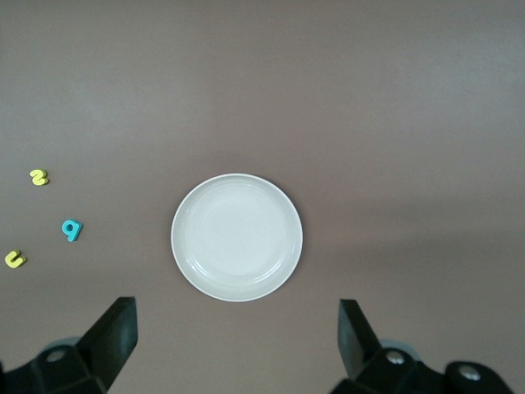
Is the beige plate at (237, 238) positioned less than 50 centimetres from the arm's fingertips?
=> yes
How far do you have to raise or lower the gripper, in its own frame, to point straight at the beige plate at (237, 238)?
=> down: 7.2 centimetres
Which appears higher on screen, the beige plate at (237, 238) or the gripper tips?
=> the beige plate at (237, 238)
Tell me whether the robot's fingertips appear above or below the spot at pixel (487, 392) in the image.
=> above
